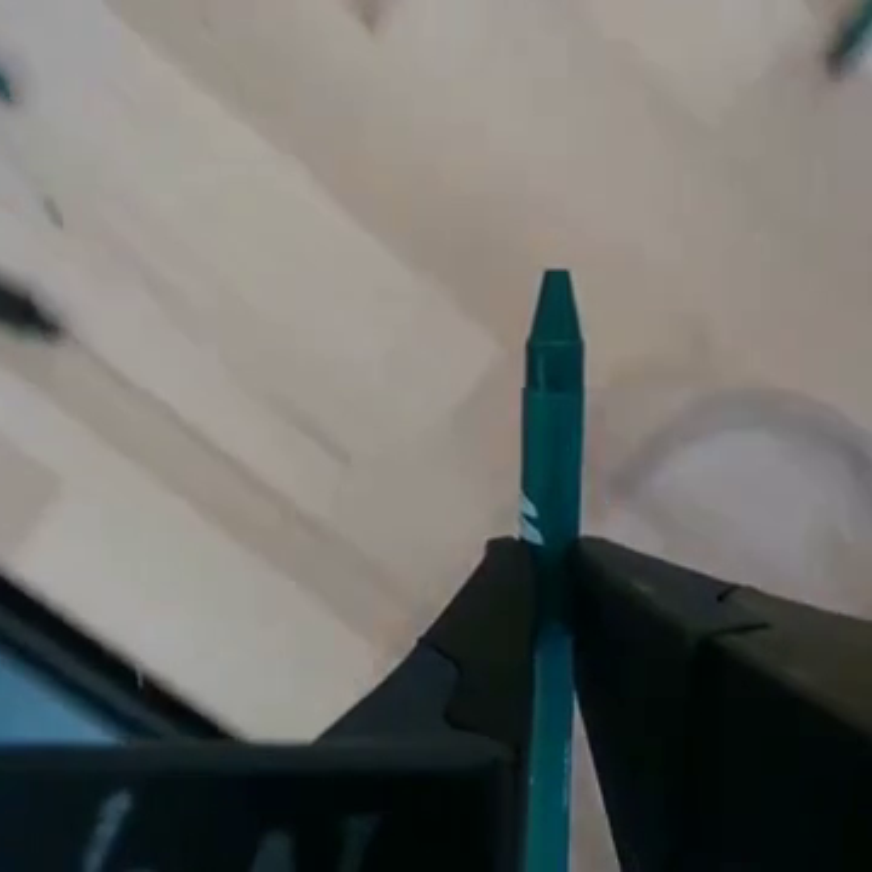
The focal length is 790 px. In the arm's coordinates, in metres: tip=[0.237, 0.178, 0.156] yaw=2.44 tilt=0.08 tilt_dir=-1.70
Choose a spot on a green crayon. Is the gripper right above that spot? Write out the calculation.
Green crayon: at (551, 461)
Spot straight below the gripper: (538, 348)
Offset right in the image ≈ -0.002 m
Offset up in the image ≈ 0.017 m, after correcting for the viewing angle (in raw pixels, the point is below the landing spot)
Image right, in the arm's axes = (cos(yaw), sin(yaw)) = (cos(2.44), sin(2.44)) = (-0.764, 0.645)
Image up, in the arm's axes = (-sin(yaw), cos(yaw)) = (-0.645, -0.764)
Move = offset right × image right + offset up × image up = -0.002 × (-0.764, 0.645) + 0.017 × (-0.645, -0.764) = (-0.009, -0.014) m
New position = tip + move = (0.237, 0.178) + (-0.009, -0.014) = (0.228, 0.164) m
Length of the move = √((-0.009)² + (-0.014)²) = 0.017 m
Lined up (within 0.02 m)? 0.017 < 0.02, so yes
